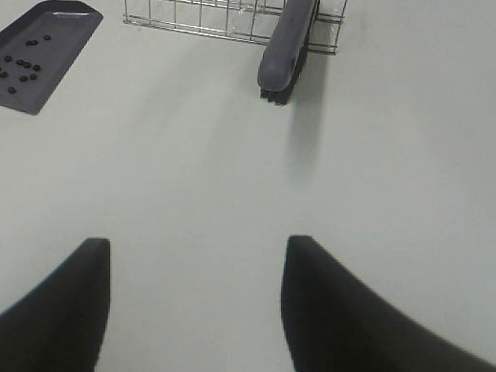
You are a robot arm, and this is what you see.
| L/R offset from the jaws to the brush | right by 9.6 centimetres |
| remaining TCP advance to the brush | 36.3 centimetres |
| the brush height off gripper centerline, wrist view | up by 1.8 centimetres |
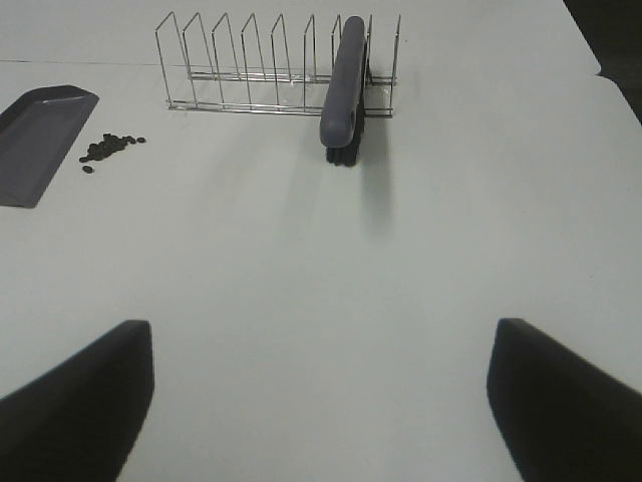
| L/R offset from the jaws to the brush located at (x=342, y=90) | right by 2.7 centimetres |
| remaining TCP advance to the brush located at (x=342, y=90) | 37.3 centimetres |
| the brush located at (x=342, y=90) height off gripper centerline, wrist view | up by 2.1 centimetres |
